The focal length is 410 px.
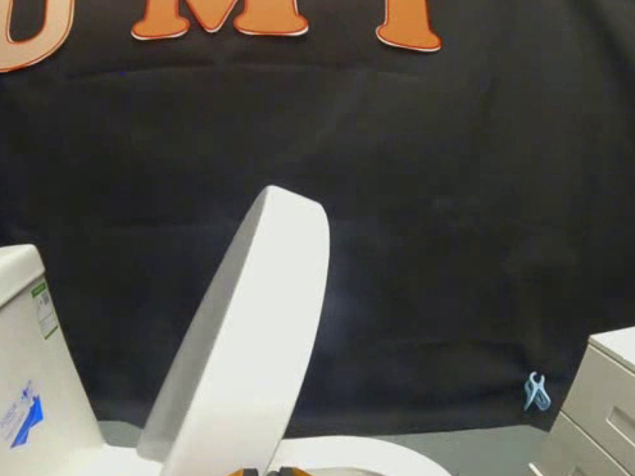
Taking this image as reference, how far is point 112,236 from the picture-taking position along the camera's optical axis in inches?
41.01

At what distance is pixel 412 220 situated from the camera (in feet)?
3.73

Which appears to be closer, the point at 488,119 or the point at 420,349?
the point at 488,119

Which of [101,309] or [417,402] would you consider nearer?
[101,309]

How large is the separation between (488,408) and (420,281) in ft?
2.40

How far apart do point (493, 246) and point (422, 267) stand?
0.25 meters

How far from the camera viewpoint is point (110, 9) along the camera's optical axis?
823 mm

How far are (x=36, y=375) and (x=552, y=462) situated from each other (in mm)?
820

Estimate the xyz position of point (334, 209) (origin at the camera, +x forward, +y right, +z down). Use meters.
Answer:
(1.102, 0.045, -0.087)

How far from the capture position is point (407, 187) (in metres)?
1.11

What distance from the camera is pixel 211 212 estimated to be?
3.475ft

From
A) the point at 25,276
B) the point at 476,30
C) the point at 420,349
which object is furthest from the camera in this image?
the point at 420,349

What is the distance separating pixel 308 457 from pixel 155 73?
101.8 centimetres

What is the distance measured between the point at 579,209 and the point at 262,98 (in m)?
1.06

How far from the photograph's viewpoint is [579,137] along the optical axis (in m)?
1.11

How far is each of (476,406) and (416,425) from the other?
0.25m

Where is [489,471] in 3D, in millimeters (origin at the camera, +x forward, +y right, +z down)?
(1137, 647, 899)

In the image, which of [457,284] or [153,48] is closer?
[153,48]

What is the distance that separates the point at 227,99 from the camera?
0.97 m

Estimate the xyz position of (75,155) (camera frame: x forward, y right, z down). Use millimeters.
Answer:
(950, -631, -277)

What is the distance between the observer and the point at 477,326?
1.28m

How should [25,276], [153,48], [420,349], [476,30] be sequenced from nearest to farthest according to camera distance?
[25,276] < [153,48] < [476,30] < [420,349]

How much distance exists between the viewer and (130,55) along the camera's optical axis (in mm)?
884
